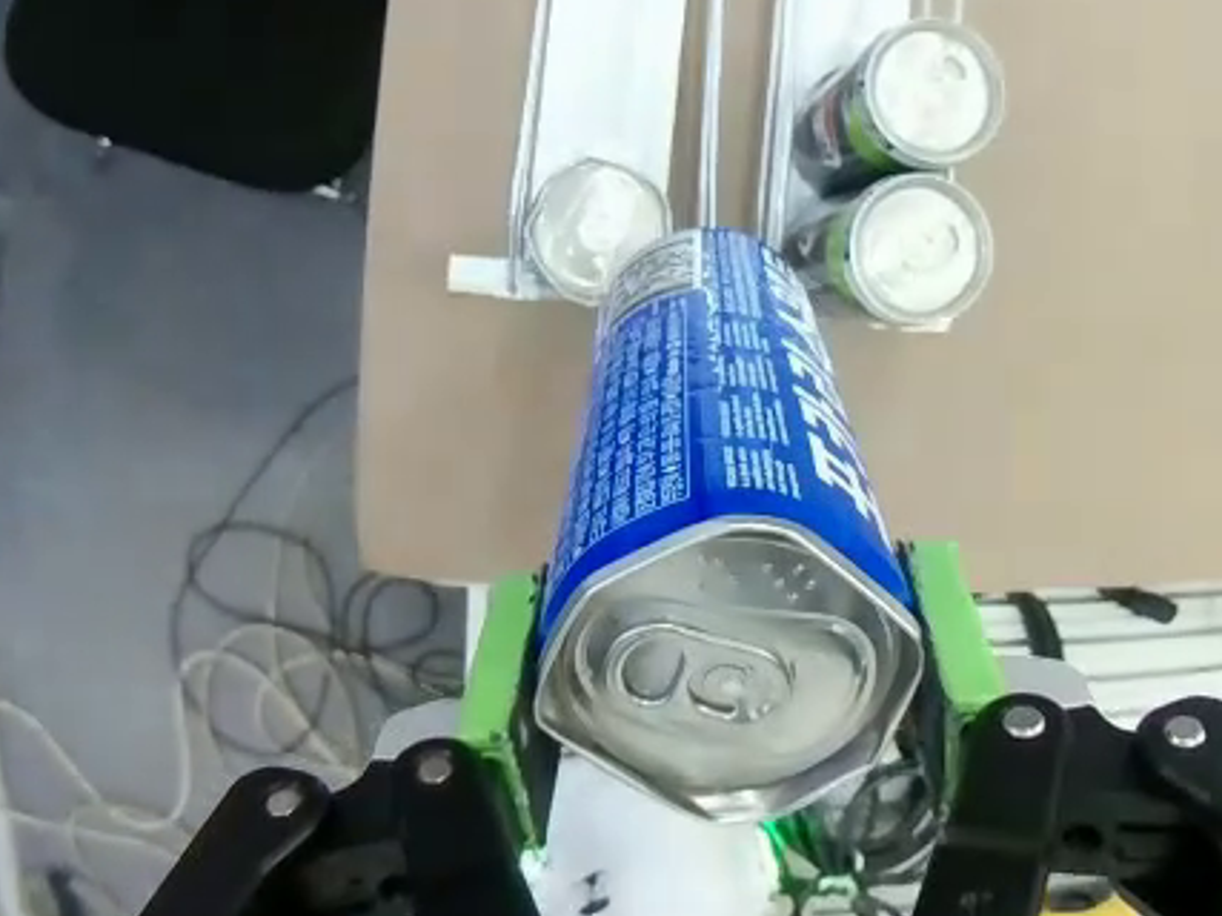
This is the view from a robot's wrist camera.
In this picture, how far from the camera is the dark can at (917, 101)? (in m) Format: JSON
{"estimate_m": 0.365}

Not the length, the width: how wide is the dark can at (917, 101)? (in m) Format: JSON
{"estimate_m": 0.049}

